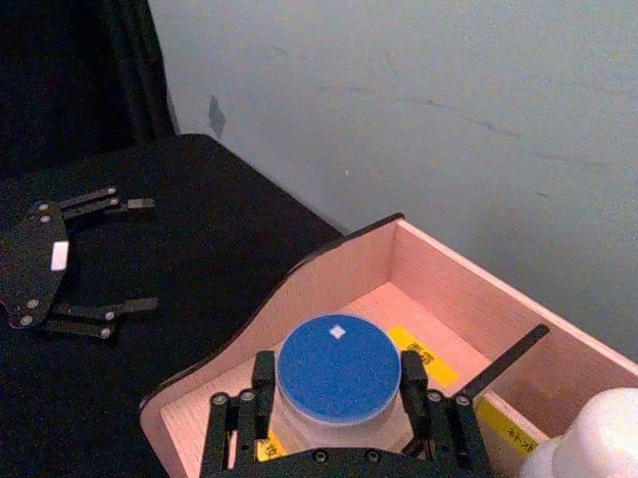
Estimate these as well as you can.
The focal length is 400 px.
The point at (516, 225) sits 0.299m from the camera.
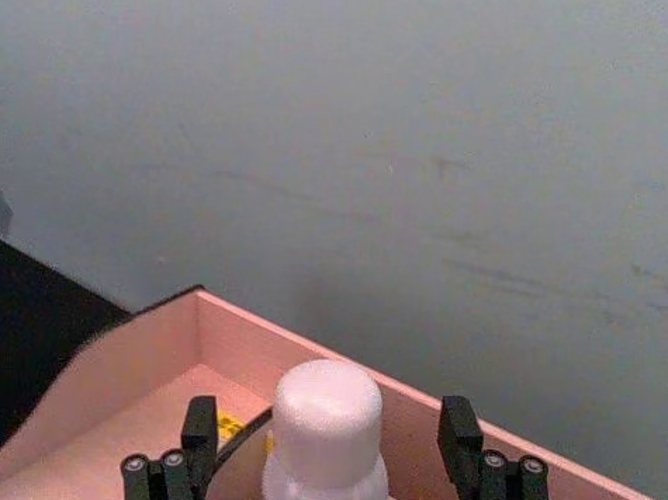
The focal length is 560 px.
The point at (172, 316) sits 0.332m from the camera.
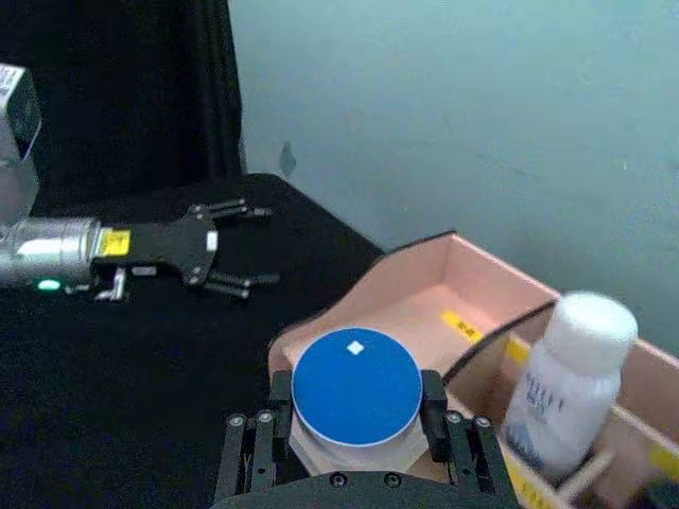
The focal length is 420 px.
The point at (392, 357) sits 0.155m from the camera.
